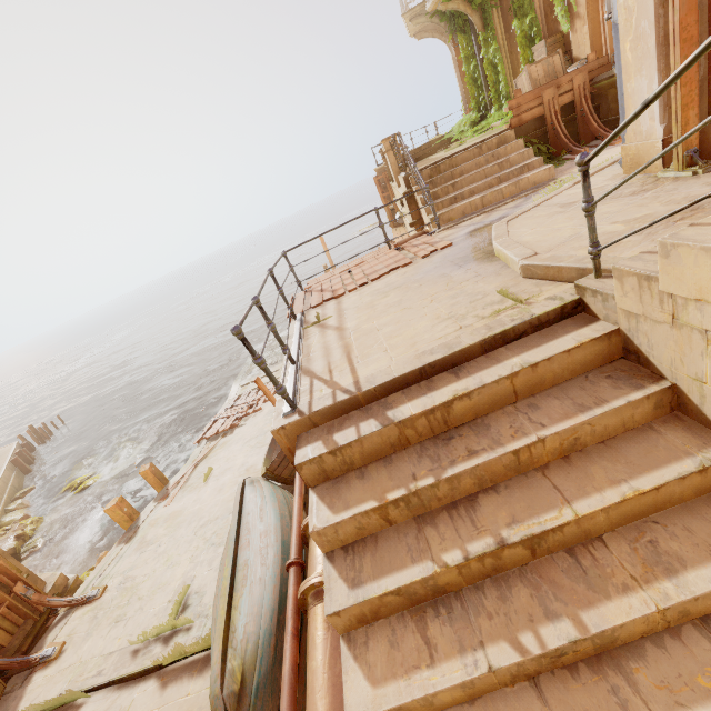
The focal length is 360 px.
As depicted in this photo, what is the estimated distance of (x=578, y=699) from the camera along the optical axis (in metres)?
1.94

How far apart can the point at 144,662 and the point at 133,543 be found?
460 centimetres

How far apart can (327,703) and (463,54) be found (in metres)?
19.6

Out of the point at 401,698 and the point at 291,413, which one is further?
the point at 291,413

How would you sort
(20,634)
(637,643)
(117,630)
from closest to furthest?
(637,643)
(117,630)
(20,634)

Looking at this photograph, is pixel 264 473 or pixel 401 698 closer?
pixel 401 698

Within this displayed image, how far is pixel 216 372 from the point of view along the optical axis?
3027 cm

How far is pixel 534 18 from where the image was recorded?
1065 centimetres

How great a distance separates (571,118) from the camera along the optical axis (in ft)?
29.0

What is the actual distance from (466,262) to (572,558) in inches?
158

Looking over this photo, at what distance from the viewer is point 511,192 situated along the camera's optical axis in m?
7.73

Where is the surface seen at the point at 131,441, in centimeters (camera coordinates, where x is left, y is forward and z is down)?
(1461, 2320, 562)

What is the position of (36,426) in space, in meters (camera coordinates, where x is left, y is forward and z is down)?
(36.92, 41.09, 8.15)

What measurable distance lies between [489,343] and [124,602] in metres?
8.98

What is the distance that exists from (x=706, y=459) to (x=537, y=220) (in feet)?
12.4

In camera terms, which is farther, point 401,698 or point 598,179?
point 598,179

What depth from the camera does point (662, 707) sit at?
71.0 inches

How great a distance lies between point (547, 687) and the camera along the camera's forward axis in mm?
2029

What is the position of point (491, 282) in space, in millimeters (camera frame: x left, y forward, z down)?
(-1628, 4254, -871)

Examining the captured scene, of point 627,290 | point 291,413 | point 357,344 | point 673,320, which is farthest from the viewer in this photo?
point 357,344

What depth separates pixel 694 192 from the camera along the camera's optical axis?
3643 millimetres

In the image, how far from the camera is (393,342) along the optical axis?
155 inches

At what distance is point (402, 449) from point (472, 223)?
5.69 m
